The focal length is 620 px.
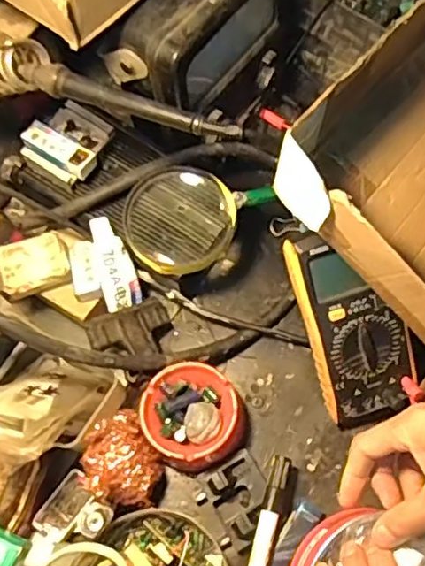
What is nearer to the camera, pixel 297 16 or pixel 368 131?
pixel 368 131

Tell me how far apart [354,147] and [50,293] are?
0.933ft

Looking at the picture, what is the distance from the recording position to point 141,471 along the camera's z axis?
49.0cm

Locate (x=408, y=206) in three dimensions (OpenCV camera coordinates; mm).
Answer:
(154, -60, 473)

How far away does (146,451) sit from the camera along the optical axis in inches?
19.54

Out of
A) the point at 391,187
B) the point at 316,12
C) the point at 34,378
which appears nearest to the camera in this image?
the point at 391,187

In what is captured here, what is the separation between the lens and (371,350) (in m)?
0.498

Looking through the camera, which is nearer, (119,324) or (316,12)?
(119,324)

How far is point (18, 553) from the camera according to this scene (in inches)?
17.07

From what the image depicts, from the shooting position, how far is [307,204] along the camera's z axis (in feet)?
1.351

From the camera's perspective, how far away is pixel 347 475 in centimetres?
43.2

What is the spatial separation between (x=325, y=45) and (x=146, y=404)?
0.403 m

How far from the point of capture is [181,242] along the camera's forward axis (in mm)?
542

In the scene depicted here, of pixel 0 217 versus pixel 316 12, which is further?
pixel 316 12

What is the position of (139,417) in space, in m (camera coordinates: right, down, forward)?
(-0.058, 0.110, 0.504)

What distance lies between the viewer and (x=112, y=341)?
523 mm

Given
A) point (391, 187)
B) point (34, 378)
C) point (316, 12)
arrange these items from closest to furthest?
point (391, 187), point (34, 378), point (316, 12)

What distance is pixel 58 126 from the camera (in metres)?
0.573

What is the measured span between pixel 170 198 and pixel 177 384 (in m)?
0.163

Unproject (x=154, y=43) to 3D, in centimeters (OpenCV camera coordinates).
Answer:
(-4.3, -18.0, 47.9)

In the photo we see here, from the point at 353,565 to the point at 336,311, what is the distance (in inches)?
7.27

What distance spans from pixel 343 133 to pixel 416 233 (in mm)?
95

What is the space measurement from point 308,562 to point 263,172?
14.57 inches
